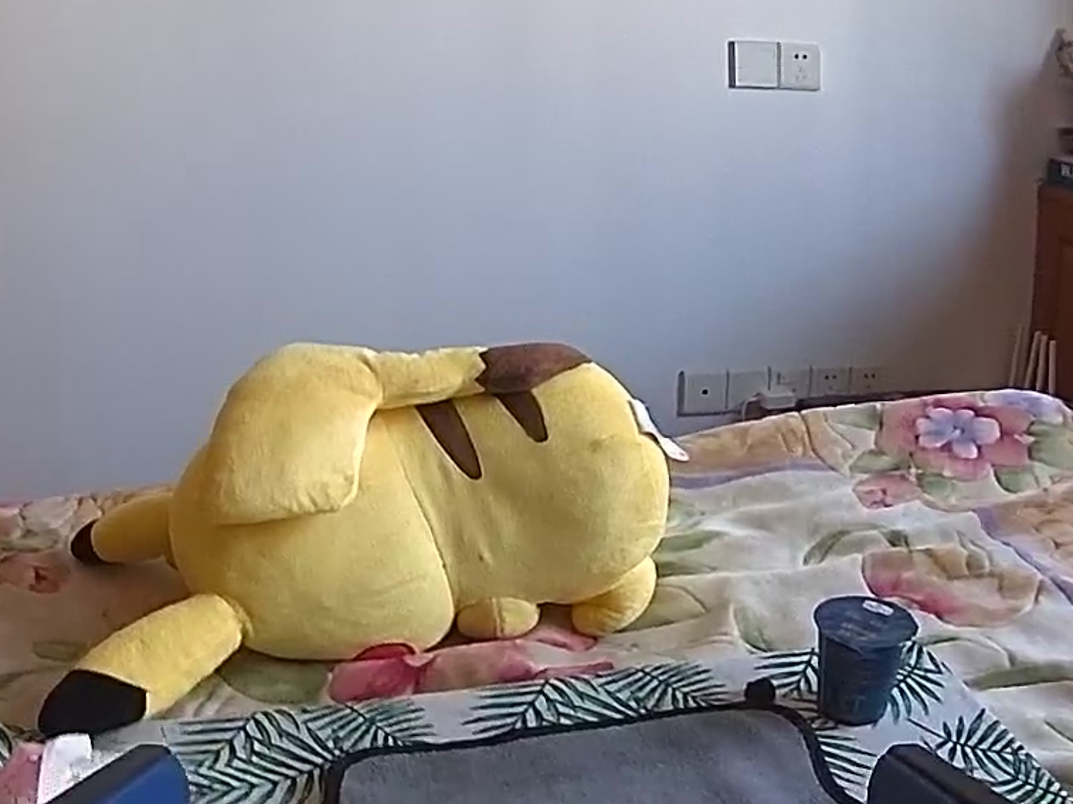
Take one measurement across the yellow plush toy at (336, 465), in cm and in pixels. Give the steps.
Physical size: about 23.3 cm
Edges: (313, 345), (371, 646)
Size in the image = sqrt((371 - 313)^2 + (646 - 345)^2) = 307 px
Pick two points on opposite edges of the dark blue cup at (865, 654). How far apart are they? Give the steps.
Physical size: about 8.7 cm
Edges: (865, 596), (865, 723)
Size in the image = 723 - 596 = 127 px
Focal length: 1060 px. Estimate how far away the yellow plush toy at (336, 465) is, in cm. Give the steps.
Depth = focal length * physical size / size in the image = 1060 * 23.3 / 307 = 80.4 cm
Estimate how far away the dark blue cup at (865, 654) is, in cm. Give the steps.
Depth = focal length * physical size / size in the image = 1060 * 8.7 / 127 = 72.6 cm
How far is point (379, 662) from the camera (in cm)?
78.3
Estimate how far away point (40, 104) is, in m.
1.535
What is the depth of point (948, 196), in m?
1.873
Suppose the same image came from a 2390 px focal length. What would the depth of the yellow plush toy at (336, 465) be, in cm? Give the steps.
Depth = focal length * physical size / size in the image = 2390 * 23.3 / 307 = 181.4 cm
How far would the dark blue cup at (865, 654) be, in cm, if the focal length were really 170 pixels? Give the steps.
Depth = focal length * physical size / size in the image = 170 * 8.7 / 127 = 11.6 cm
